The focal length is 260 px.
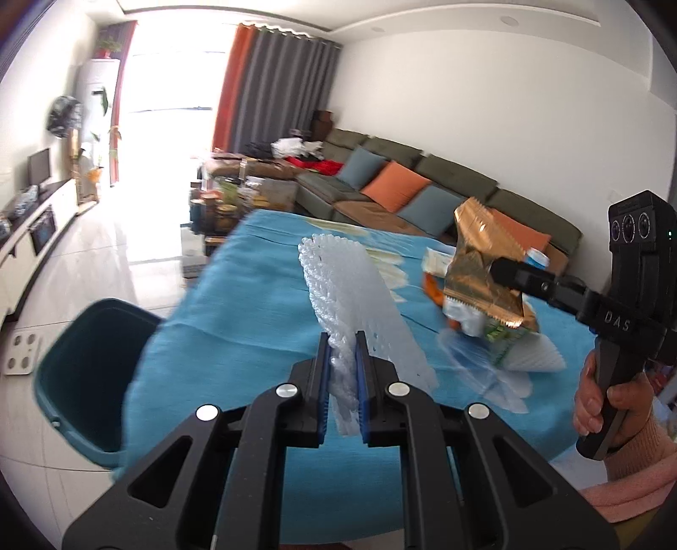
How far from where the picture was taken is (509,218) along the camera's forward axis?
1.343 m

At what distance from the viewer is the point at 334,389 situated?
0.097 m

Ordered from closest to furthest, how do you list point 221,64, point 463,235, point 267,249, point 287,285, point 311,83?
point 463,235 < point 287,285 < point 267,249 < point 221,64 < point 311,83

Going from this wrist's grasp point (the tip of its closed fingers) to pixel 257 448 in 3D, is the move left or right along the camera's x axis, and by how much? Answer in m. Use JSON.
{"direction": "left", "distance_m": 0.020}

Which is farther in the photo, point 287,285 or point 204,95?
point 204,95

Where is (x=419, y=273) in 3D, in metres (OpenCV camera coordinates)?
(0.123, 0.001, 0.401)

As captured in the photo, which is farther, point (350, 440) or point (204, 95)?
point (204, 95)

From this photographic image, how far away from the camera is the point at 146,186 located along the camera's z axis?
2.508 m

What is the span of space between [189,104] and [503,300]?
4.119 metres

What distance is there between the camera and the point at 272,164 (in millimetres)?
2320

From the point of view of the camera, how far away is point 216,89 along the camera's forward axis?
2.529m

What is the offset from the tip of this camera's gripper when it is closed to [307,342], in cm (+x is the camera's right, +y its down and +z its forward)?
(-3.0, 2.6, 9.4)

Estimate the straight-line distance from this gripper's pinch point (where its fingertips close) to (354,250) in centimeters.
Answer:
6.6

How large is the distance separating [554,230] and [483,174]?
2.448 feet

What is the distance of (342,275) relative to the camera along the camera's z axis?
0.478 ft

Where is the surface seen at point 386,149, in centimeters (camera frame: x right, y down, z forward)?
(42.5, -118.2, 226.0)

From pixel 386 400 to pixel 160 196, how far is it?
126.38 inches

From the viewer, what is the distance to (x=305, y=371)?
0.298 ft

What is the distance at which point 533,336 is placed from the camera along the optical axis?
275mm

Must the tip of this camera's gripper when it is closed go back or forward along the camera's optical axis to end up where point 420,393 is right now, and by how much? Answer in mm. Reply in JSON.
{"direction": "back", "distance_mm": 56}

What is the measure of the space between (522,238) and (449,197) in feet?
1.954

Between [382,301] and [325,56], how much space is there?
4.243 metres

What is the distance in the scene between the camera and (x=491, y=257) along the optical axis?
16.2 centimetres

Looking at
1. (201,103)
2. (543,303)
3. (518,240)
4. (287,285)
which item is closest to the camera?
(287,285)

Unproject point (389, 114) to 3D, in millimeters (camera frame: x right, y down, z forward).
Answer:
(530, -1739, 2439)

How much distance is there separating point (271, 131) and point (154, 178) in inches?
70.84

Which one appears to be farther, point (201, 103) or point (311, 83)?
point (311, 83)
